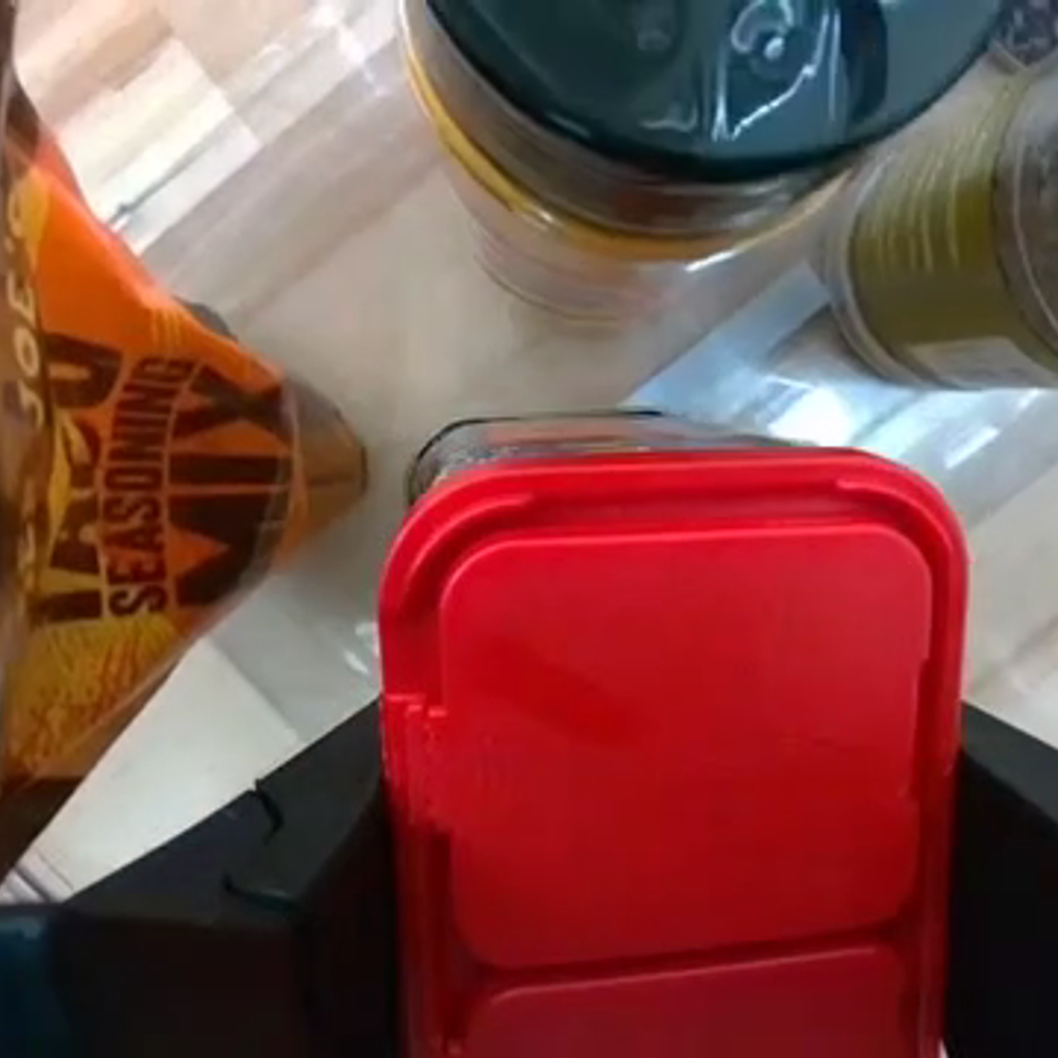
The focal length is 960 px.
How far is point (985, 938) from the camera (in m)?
0.077
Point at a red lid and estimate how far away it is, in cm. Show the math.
Position in the image: (674, 615)
Opposite edges: (390, 756), (954, 751)
Span in pixels = sqrt((954 - 390)^2 + (756 - 751)^2) = 564 px
Physical span: about 4.4 cm
Distance from the camera = focal length * physical span / span in pixels = 960 * 4.4 / 564 = 7.5 cm
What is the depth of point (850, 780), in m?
0.074
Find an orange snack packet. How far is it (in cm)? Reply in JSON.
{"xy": [74, 468], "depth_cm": 9.2}
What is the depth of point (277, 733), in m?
0.187
